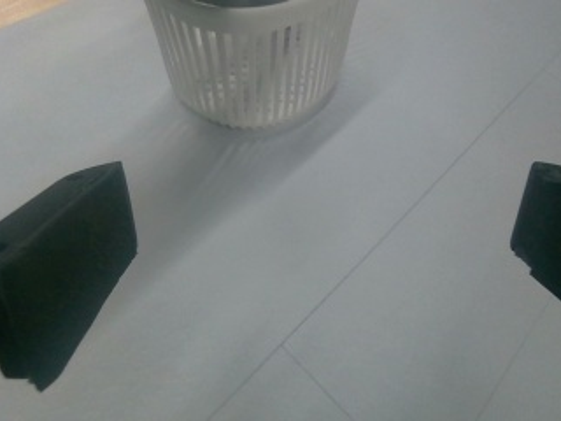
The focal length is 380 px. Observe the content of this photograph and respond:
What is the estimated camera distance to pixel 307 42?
0.656 ft

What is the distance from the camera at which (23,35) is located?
28.3 cm

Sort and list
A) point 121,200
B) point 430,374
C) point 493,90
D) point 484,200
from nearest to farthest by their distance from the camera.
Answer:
point 121,200, point 430,374, point 484,200, point 493,90

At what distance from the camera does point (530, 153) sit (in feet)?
0.84

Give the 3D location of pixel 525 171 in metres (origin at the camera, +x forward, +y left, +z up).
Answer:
(0.250, -0.167, 0.027)

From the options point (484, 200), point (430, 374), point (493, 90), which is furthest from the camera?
point (493, 90)

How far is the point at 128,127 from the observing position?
0.819 feet

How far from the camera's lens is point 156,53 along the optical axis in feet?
0.93

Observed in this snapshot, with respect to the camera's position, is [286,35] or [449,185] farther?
[449,185]

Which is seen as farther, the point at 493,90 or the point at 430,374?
the point at 493,90

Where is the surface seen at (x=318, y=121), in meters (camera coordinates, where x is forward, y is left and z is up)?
(0.260, -0.026, 0.061)

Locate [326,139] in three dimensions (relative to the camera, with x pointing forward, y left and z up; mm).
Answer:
(253, -31, 48)

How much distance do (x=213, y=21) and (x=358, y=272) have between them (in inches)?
5.77

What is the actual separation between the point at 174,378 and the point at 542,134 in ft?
0.95

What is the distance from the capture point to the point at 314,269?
0.21 metres

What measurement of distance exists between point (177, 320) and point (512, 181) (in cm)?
22.6

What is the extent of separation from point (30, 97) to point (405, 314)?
10.74 inches

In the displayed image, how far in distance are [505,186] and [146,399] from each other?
9.57 inches

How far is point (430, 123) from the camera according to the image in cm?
26.5

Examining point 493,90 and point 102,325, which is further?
point 493,90

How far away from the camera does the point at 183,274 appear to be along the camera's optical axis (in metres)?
0.20

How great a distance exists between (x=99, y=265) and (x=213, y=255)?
13.5 centimetres

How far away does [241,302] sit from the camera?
19.9 cm
